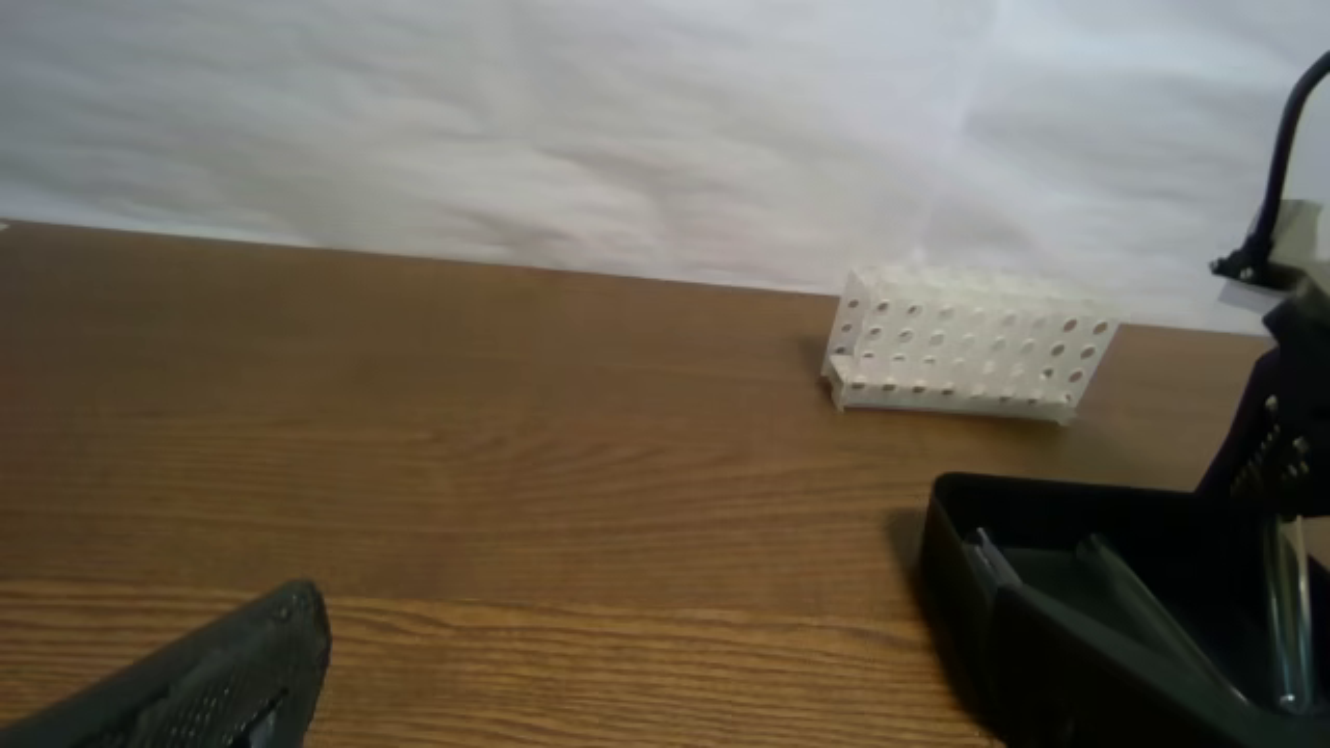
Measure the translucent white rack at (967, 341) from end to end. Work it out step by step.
Real span ≈ 18.8 cm
Edges: (832, 334), (1103, 352)
Span in pixels = √((1103 - 832)² + (352 - 334)²) = 272 px
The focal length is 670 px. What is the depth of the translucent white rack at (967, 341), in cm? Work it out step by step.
Depth = focal length × real span / span in pixels = 670 × 18.8 / 272 = 46.3 cm
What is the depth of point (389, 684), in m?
0.263
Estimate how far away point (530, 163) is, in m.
0.578
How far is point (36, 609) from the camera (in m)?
0.273
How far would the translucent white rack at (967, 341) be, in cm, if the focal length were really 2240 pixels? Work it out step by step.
Depth = focal length × real span / span in pixels = 2240 × 18.8 / 272 = 154.8 cm
